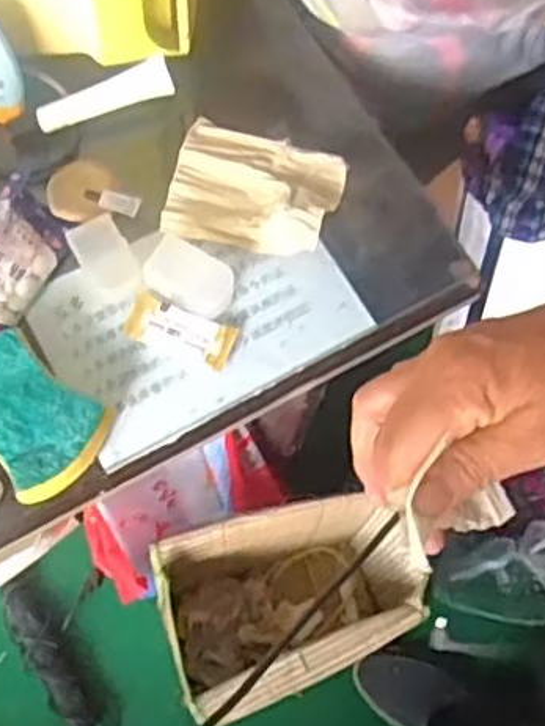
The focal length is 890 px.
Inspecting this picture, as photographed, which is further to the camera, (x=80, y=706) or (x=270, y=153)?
(x=80, y=706)

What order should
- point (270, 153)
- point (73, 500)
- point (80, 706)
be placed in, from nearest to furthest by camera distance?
point (73, 500)
point (270, 153)
point (80, 706)

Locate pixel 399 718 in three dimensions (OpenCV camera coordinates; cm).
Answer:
(17.3, 49.4, 126.0)

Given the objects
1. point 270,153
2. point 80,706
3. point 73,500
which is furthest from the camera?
point 80,706

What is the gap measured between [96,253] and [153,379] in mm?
99

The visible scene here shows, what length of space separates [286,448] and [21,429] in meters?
0.674

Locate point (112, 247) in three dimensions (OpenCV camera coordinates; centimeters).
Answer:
(-11.3, -8.1, 61.8)

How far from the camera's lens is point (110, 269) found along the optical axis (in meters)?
0.617

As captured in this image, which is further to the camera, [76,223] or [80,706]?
[80,706]

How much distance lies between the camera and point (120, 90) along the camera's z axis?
65.2 centimetres

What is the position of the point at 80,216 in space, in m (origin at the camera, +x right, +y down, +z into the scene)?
(-0.138, -0.105, 0.627)

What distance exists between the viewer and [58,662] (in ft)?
4.249

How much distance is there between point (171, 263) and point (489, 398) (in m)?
0.293

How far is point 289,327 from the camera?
62.1 centimetres

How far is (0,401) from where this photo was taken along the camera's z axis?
56.3 cm

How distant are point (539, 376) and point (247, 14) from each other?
1.669ft

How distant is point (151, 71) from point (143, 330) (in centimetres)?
19.7

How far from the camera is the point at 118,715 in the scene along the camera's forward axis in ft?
4.265

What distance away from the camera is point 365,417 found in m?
0.447

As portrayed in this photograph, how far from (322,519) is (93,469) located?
57.8 centimetres

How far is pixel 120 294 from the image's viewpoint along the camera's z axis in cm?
61.5

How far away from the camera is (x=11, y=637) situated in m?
1.284

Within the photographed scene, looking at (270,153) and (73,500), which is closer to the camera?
(73,500)
